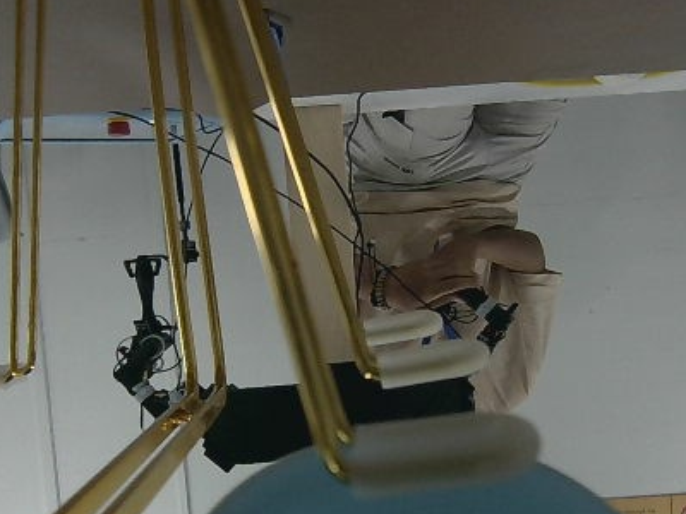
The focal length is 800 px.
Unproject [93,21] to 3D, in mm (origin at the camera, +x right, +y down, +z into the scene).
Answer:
(-125, -118, 409)

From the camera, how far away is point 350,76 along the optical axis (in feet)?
1.872

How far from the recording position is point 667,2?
452mm

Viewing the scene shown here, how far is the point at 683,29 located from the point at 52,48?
1.252 feet

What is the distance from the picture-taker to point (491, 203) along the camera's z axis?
1.611 m

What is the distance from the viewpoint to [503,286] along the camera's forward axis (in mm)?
1698

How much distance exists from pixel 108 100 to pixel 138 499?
0.480 meters

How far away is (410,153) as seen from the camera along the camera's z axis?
1502 millimetres

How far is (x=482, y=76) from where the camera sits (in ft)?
1.983

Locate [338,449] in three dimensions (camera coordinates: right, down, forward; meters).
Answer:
(-0.001, 0.035, 0.143)

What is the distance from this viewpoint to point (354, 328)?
18.3cm

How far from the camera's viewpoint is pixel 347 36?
47.2 cm

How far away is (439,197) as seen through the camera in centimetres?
158.1

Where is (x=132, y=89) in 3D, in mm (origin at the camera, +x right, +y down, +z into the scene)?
(-145, -115, 559)

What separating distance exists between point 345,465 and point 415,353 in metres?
0.037
